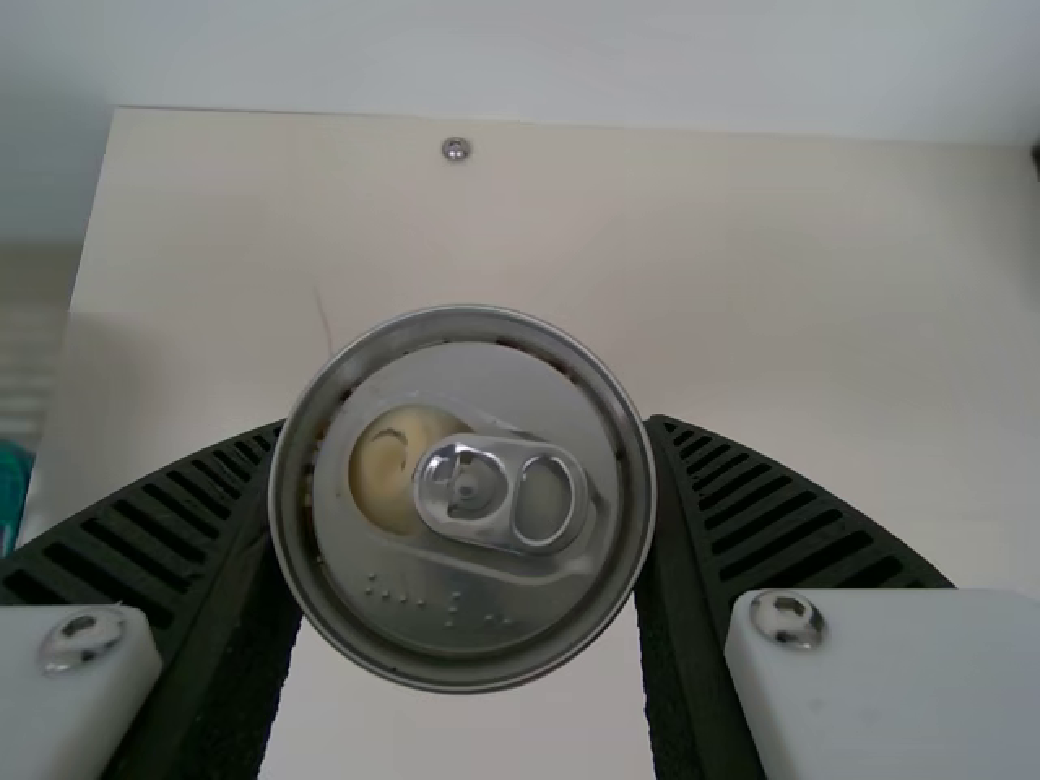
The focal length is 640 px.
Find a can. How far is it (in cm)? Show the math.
Location: (463, 488)
Opposite edges: (268, 498), (655, 498)
Size in the image = 655 - 268 = 387 px
Actual size ≈ 5.9 cm
Depth = focal length × actual size / size in the image = 640 × 5.9 / 387 = 9.8 cm
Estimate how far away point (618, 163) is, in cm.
31.5
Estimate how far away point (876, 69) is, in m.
0.285
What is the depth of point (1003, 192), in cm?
32.6
